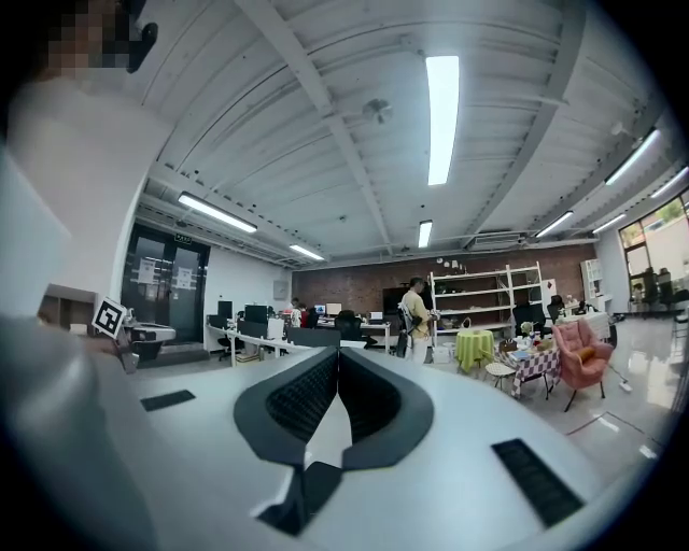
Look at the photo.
range to the surface at <396, 175>: 1.8 meters
the surface at <415, 220> to the surface at <277, 169> depth separation: 1.2 meters
the surface at <402, 348> z distance from camera: 2.2 meters
camera depth of the surface at <350, 213>: 2.7 meters
depth reading for the surface at <321, 123>: 1.0 meters
